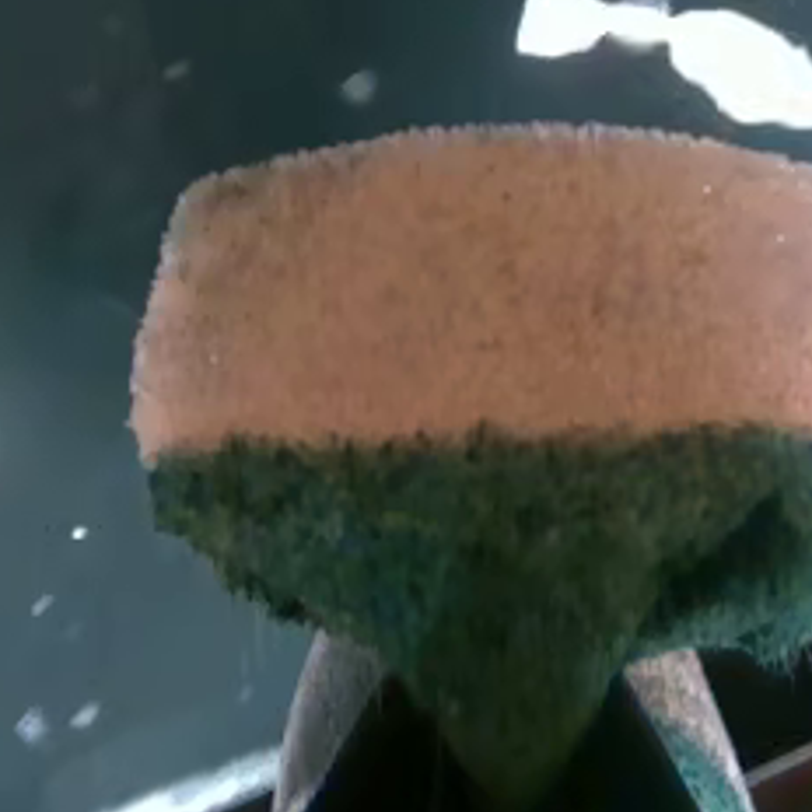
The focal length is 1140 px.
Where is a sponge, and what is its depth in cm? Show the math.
Position in the image: (551, 411)
Opposite edges: (490, 126), (607, 688)
Size in pixels = √((607 − 490)² + (688 − 126)²) = 574 px
Real size ≈ 3.4 cm
Distance from the camera = focal length × real size ÷ size in pixels = 1140 × 3.4 ÷ 574 = 6.8 cm
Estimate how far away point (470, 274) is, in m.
0.065
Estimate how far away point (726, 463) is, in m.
0.064
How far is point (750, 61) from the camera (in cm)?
15.9
